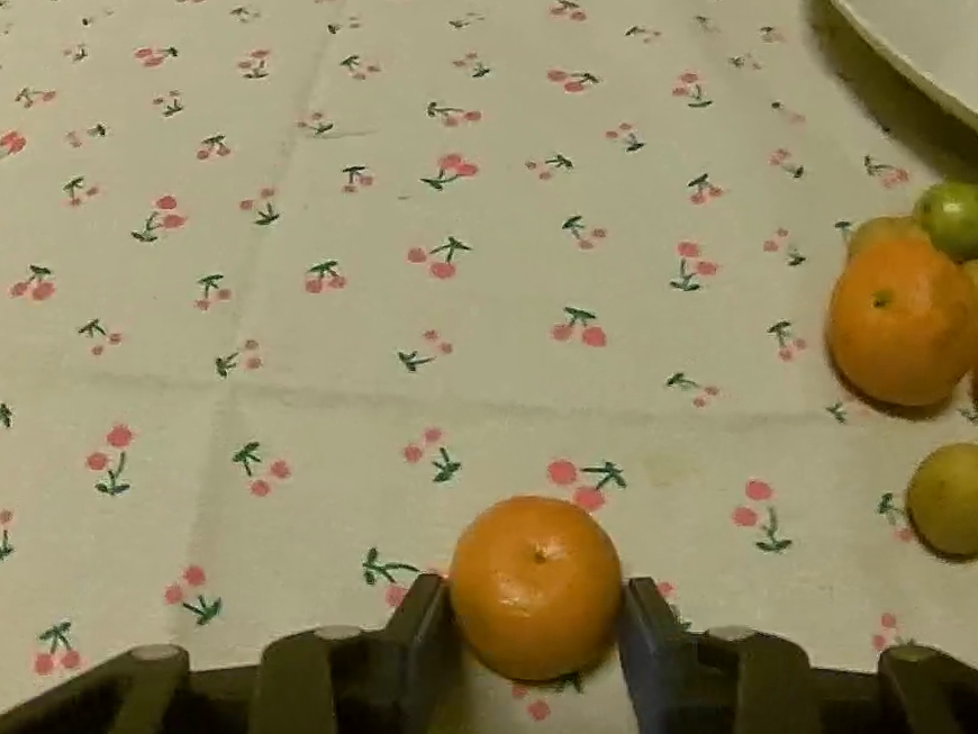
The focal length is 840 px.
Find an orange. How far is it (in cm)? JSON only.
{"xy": [537, 574], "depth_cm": 15.3}
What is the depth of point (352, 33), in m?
0.285
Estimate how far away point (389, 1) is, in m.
0.299
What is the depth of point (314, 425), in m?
0.192
